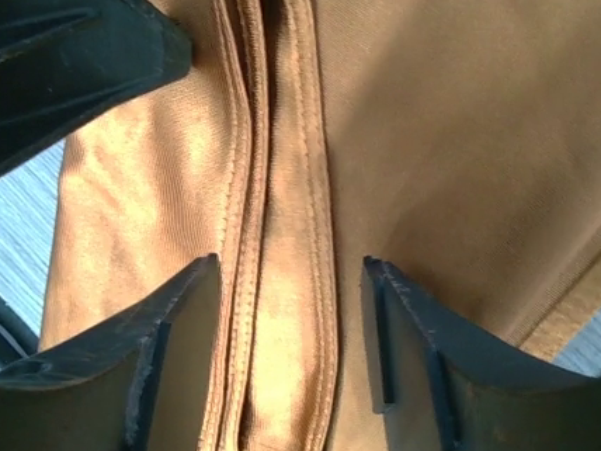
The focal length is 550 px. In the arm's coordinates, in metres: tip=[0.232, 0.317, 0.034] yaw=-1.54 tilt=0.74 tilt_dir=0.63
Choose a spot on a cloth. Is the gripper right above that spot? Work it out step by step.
Cloth: pixel (469, 77)
Where the gripper would land: (312, 255)
Offset right in the picture ≈ 0.041 m
Offset up in the picture ≈ 0.052 m
Picture right, in the arm's axes = (cos(yaw), sin(yaw)) = (cos(-1.54), sin(-1.54)) = (0.031, -1.000)
Picture up, in the arm's axes = (-sin(yaw), cos(yaw)) = (1.000, 0.031)
Move = offset right * picture right + offset up * picture up = 0.041 * (0.031, -1.000) + 0.052 * (1.000, 0.031) = (0.053, -0.039) m
Target = tip + move = (0.232, 0.317) + (0.053, -0.039) = (0.285, 0.278) m
Length of the move = sqrt(0.053^2 + (-0.039)^2) = 0.066 m
Lined up (within 0.02 m)? 0.066 >= 0.02, so no
